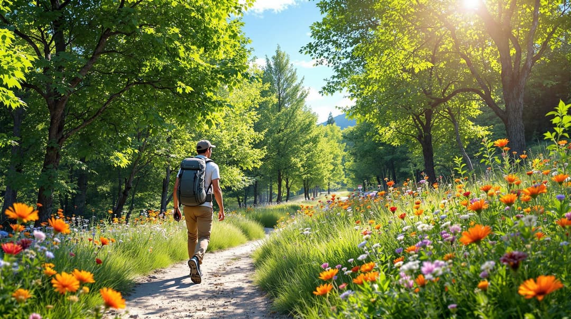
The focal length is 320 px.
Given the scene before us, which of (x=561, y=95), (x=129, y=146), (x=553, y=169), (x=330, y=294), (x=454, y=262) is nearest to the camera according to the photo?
(x=454, y=262)

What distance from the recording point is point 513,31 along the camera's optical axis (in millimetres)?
11094

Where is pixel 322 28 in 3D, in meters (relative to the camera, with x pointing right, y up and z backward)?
(1.45, 5.06, -12.23)

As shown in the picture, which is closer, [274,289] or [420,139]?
[274,289]

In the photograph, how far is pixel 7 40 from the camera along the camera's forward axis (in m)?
4.64

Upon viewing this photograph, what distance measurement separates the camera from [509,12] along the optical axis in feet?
30.2

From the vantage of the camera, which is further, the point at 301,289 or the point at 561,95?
the point at 561,95

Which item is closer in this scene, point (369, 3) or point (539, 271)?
point (539, 271)

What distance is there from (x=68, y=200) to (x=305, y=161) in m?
19.0

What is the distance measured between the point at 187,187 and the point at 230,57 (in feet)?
15.6

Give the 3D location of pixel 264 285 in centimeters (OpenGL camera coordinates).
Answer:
(-33, -192, -480)

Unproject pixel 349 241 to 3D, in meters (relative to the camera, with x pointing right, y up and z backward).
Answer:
(0.79, -1.02, -3.93)

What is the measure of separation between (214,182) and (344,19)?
8638mm

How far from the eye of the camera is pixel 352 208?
6.67 metres

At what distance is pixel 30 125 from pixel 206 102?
24.7 ft

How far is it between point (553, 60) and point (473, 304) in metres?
29.2

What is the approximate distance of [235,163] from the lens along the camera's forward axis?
18578 mm

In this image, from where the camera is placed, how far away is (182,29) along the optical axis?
7195mm

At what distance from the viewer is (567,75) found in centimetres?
2514

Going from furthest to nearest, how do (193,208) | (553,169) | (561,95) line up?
(561,95) → (193,208) → (553,169)

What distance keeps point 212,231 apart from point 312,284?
5.98 metres

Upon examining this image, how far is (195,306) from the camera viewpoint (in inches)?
163

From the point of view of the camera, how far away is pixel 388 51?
36.1 ft
